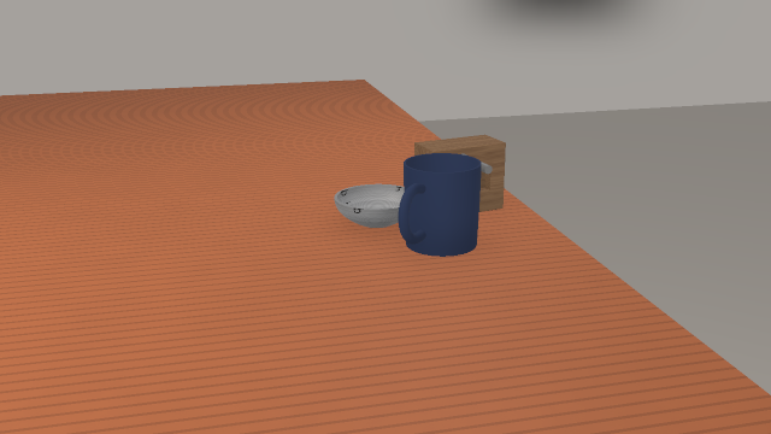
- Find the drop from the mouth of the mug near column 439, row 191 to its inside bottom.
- 79 mm
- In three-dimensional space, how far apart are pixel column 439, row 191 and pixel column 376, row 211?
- 91 mm
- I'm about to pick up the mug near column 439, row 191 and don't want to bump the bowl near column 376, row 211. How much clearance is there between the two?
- 9 mm
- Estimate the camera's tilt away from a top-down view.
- 71°
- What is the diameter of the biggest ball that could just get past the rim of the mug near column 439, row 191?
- 72 mm
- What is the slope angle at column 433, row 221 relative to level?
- 88°
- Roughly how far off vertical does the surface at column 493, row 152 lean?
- 0°
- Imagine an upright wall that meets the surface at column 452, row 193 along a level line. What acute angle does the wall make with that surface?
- 1°
